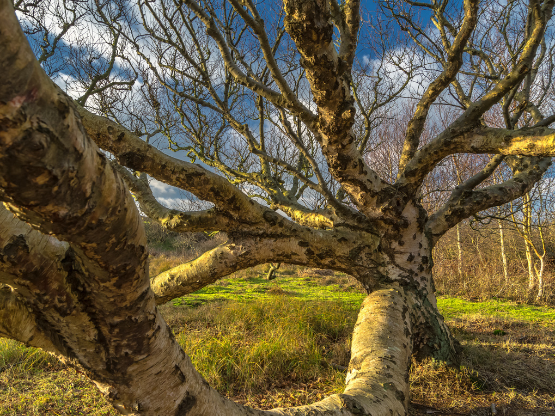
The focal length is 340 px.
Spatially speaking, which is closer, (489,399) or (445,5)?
(489,399)

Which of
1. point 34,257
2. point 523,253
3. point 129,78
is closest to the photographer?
point 34,257

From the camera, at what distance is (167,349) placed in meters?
1.42

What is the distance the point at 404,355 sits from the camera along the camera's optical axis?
2658 mm

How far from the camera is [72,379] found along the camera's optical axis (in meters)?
3.04

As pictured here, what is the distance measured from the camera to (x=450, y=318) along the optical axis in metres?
5.69

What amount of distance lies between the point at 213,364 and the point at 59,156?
115 inches

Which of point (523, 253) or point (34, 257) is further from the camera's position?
point (523, 253)

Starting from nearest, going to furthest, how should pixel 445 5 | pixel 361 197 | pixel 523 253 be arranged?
1. pixel 361 197
2. pixel 445 5
3. pixel 523 253

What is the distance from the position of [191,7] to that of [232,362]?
3.32 m

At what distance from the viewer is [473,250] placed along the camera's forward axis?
46.7 ft

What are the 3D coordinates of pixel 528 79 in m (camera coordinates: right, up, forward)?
(2.77, 1.40, 4.04)

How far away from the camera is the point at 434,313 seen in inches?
130

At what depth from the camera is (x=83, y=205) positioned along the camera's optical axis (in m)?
0.84

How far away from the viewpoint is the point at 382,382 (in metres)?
2.28

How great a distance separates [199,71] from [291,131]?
1.67 metres

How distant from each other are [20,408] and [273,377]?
2149 millimetres

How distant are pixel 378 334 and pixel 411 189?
1493mm

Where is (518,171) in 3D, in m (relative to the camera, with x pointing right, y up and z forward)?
(3.06, 0.44, 4.56)

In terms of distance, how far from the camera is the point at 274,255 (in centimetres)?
304

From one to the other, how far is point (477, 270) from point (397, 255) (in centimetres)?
944

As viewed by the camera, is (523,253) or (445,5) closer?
(445,5)

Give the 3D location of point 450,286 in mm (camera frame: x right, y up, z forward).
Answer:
(4892, -2259, 9822)
